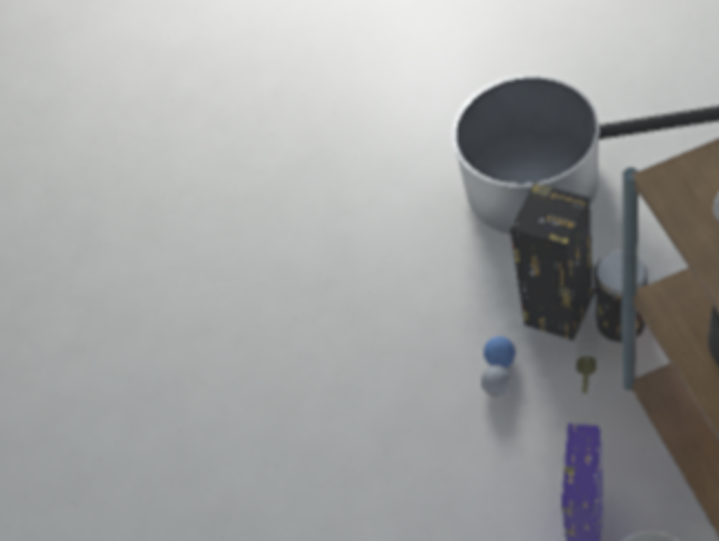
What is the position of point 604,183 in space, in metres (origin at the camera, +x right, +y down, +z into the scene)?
(0.351, -0.126, 1.523)

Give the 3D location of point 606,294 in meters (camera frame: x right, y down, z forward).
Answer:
(0.301, 0.029, 1.288)

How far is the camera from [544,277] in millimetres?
1293

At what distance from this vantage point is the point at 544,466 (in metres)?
1.294

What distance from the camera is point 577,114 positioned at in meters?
1.517

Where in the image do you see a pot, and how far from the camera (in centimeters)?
[539, 141], 158.7 centimeters

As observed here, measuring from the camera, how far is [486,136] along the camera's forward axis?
5.192 feet

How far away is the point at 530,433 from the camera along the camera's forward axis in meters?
1.324

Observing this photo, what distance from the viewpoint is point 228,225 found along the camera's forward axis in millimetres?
1619

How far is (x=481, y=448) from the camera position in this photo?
132.6 cm

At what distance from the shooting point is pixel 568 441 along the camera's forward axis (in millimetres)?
1102
